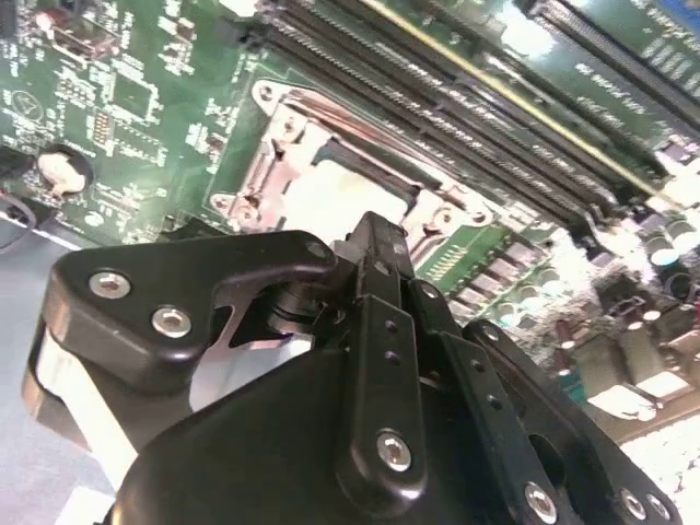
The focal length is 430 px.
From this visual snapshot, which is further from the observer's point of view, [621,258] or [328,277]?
[621,258]

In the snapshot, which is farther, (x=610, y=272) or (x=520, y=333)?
(x=520, y=333)

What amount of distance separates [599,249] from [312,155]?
0.112 m

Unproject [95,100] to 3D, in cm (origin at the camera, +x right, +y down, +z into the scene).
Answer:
(-10.0, -6.3, 17.0)

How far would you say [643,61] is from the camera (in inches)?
4.94

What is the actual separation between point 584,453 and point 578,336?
13.9cm

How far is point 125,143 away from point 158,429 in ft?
0.502

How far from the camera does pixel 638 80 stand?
0.418 feet

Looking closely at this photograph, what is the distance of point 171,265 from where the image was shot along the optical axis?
0.266 ft

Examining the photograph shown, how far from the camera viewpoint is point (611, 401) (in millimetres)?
195

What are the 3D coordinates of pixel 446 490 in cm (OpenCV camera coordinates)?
(1.6, 3.6, 6.8)

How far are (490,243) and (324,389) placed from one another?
0.129 metres

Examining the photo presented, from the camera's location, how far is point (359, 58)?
0.467ft

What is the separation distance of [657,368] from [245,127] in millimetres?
198

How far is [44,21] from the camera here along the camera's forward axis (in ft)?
0.461

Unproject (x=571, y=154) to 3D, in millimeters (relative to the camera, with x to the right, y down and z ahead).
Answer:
(79, -38, 153)

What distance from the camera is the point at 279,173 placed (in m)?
0.171

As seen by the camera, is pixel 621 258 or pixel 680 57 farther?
pixel 621 258

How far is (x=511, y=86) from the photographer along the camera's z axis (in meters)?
0.142

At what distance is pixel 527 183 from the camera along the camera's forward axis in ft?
0.538

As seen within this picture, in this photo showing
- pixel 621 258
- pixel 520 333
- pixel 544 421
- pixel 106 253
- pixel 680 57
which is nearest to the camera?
pixel 106 253

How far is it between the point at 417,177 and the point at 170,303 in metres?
0.116

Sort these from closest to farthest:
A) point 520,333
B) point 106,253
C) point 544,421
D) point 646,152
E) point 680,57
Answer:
1. point 106,253
2. point 544,421
3. point 680,57
4. point 646,152
5. point 520,333
